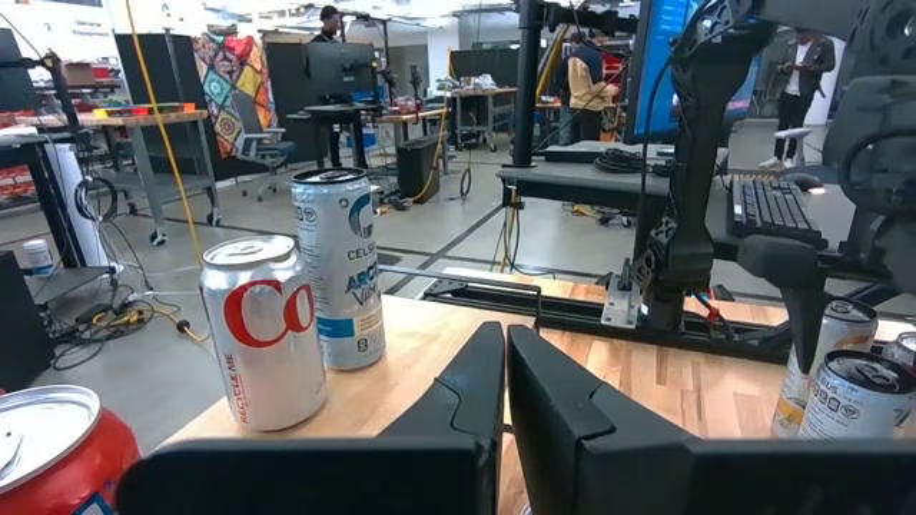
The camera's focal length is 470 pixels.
### What would the silver Coke can measure tip to tip?
128 millimeters

